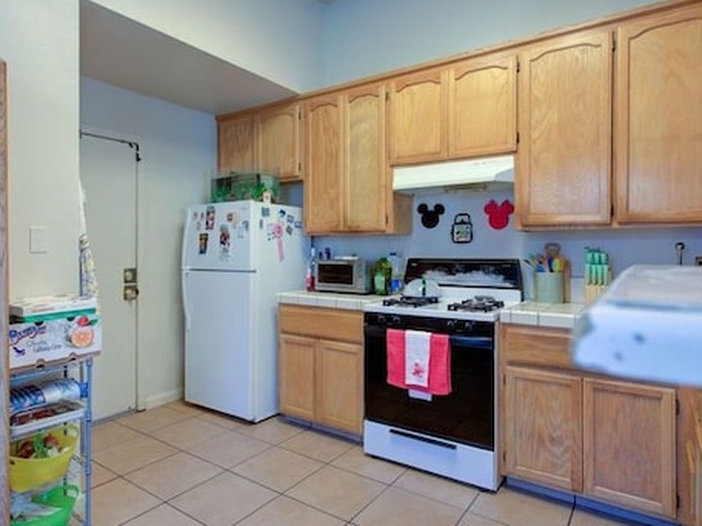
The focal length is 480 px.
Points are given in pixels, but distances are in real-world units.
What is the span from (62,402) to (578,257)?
273 centimetres

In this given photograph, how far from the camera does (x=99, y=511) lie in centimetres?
216

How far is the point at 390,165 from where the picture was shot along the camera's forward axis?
3.13m

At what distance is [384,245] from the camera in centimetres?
355

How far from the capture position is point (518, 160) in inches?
107

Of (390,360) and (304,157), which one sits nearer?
(390,360)

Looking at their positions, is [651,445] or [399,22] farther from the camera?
[399,22]

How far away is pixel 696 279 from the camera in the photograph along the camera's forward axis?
2.01 feet

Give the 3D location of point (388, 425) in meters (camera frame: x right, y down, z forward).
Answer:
(0.21, 0.92, 2.77)

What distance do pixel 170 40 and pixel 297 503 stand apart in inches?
98.6

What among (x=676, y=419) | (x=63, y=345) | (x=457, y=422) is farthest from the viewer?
(x=457, y=422)

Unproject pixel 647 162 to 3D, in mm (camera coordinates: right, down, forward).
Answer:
(1397, -479, 2419)

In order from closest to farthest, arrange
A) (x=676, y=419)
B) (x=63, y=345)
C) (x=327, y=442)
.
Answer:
1. (x=63, y=345)
2. (x=676, y=419)
3. (x=327, y=442)

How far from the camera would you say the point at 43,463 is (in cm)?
177

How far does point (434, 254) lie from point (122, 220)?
2.22 m

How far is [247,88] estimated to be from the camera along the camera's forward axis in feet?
10.9

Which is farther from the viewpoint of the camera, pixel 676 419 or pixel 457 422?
pixel 457 422

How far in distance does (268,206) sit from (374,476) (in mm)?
1812

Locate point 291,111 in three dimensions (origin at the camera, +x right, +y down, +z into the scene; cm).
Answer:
(-45, -112, 354)

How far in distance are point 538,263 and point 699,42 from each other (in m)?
1.26

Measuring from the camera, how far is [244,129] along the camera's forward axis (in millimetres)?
3807

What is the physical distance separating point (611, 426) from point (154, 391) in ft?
9.80

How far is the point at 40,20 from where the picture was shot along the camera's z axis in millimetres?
1962
